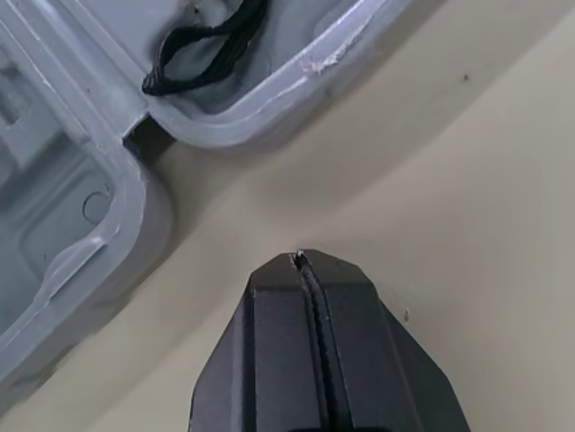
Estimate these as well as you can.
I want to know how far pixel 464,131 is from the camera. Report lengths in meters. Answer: Approx. 0.107 m.
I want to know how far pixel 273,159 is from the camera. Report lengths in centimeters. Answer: Approx. 11.2 cm.
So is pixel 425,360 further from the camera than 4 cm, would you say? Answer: Yes.
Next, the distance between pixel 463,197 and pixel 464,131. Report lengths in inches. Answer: Approx. 0.5 in.
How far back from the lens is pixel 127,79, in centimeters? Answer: Approx. 10.4 cm.
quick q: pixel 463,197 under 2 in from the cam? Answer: No.
